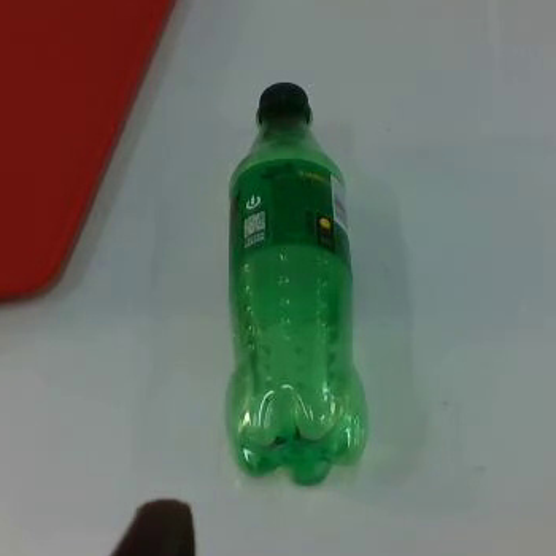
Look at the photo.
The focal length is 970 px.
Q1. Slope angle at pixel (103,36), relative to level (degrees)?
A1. 0

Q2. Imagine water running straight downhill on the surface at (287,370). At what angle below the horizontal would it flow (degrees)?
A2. 19

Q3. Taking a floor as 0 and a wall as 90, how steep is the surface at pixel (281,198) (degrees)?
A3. 3

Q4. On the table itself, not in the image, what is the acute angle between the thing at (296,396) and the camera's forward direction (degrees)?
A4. 2

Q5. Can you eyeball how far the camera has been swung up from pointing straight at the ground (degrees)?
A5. 41

